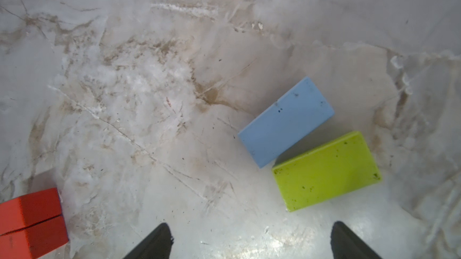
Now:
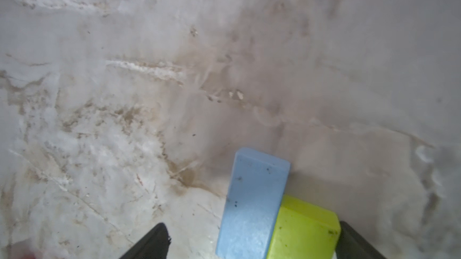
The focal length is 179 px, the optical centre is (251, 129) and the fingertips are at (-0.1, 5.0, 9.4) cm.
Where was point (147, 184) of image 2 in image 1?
[175, 105]
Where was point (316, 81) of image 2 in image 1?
[319, 12]
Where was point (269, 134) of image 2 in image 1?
[282, 55]
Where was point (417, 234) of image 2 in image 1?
[391, 126]
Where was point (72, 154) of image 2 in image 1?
[109, 84]
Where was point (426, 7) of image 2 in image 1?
out of view
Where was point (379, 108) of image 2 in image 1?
[365, 30]
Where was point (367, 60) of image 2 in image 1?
out of view
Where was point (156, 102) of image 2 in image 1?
[190, 35]
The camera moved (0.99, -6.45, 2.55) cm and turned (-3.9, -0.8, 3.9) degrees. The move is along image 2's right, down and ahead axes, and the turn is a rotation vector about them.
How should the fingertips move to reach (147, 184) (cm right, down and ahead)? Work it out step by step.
In image 1: (175, 105)
Lens distortion: small
Without the rotation = (175, 105) rotated by (3.9, 0.8, -3.9) degrees = (175, 98)
Shift in y = 98 - 184 = -86 px
Pixels from centre = 98 - 129 = -31 px
Depth = (focal length × move down - pixels from centre × move ahead) / shift = (179 × (-6.45) - (-31) × 2.55) / (-86) = (-1154.55 - (-79.05)) / (-86) = -1075.5 / (-86) = 12.5 cm
Right of the camera ≈ -7.3 cm
Down from the camera ≈ 3.6 cm
Offset = (right, down, depth) - fingertips = (-7.3, 3.6, 12.5) - (-0.1, 5.0, 9.4) = (-7.2, -1.4, 3.1) cm
Between the fingers? no
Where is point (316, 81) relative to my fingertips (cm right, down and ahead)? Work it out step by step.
In image 1: (319, 12)
Lens distortion: small, but non-square pixels can throw off triangulation
Depth ≈ 9.3 cm
Right of the camera ≈ 3.3 cm
Down from the camera ≈ -2.3 cm
Offset = (right, down, depth) - fingertips = (3.3, -2.3, 9.3) - (-0.1, 5.0, 9.4) = (3.4, -7.3, -0.1) cm
Between the fingers? no
